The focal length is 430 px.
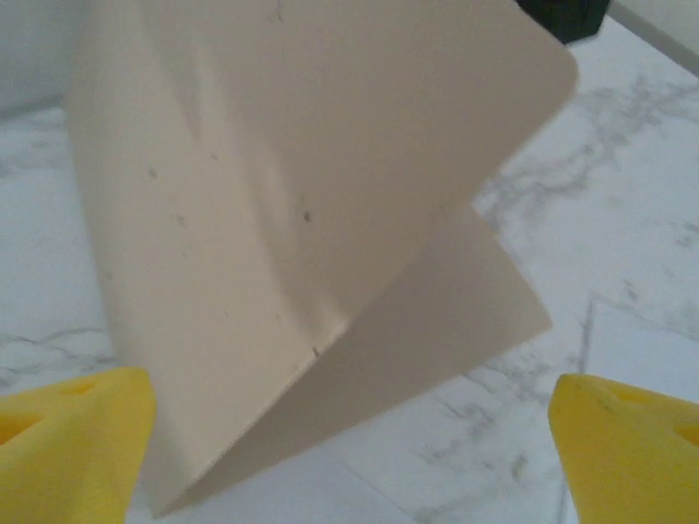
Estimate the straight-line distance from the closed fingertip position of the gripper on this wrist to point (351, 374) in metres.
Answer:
0.157

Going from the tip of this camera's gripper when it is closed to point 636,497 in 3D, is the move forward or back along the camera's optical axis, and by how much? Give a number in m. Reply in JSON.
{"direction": "back", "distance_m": 0.028}

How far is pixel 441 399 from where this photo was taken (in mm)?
245

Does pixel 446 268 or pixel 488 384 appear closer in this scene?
pixel 488 384

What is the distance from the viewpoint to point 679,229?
32.8 centimetres

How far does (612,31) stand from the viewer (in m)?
0.472

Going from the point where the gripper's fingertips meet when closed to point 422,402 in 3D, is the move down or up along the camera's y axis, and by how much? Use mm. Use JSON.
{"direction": "down", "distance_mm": 51}

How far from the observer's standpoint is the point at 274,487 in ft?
0.706

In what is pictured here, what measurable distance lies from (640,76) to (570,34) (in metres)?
0.426

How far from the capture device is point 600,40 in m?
0.461

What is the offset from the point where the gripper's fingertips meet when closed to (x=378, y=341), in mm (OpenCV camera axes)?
(18, 19, 164)

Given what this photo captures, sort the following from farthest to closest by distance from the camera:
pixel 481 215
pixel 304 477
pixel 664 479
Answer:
pixel 481 215, pixel 304 477, pixel 664 479

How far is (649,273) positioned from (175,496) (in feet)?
1.083

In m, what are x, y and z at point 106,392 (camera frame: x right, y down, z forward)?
(-0.045, 0.024, 0.078)

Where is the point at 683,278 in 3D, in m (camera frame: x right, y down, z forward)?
(0.241, 0.014, 0.304)

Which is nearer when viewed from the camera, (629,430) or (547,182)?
(629,430)

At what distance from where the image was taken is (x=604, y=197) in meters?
0.340

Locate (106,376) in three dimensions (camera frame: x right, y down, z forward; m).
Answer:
(-0.048, 0.023, 0.085)

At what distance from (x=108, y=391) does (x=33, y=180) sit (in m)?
0.299

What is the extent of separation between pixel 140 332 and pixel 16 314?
0.095 m

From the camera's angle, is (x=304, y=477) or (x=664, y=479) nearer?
(x=664, y=479)

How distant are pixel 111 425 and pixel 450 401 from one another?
20.1 cm

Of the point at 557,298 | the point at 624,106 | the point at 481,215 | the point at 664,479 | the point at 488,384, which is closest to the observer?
the point at 664,479

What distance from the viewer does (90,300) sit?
0.259 meters

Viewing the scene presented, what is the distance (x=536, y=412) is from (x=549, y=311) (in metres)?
0.069

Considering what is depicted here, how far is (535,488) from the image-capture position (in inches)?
8.85

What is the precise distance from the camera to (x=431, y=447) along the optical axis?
0.231 meters
